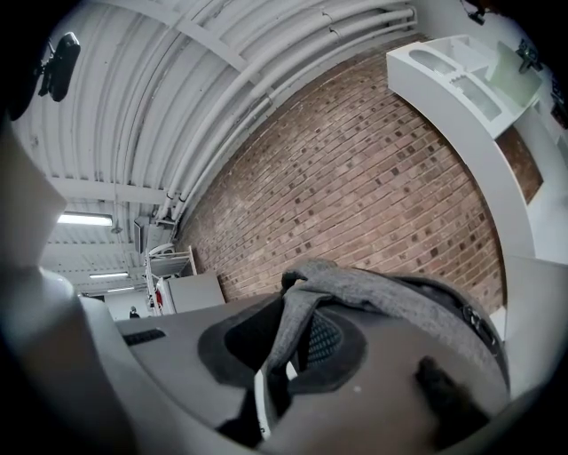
Distance from point 406,203 to point 219,140, in inches?
59.4

Of point 233,289 and point 219,140, which has the smaller depth?
point 219,140

Report the depth value at point 169,159. (Unit: inches)
50.6

Depth estimate for point 406,203, please. (Unit: inches)
21.8

Depth check: is point 271,105 in front of point 400,229 from the camera's point of view? Answer yes or no.
No

What's the depth of point 319,192 in this frame, in inches?
31.9

Give me the direct distance from point 233,289 to point 169,159. (Unit: inches)
69.8

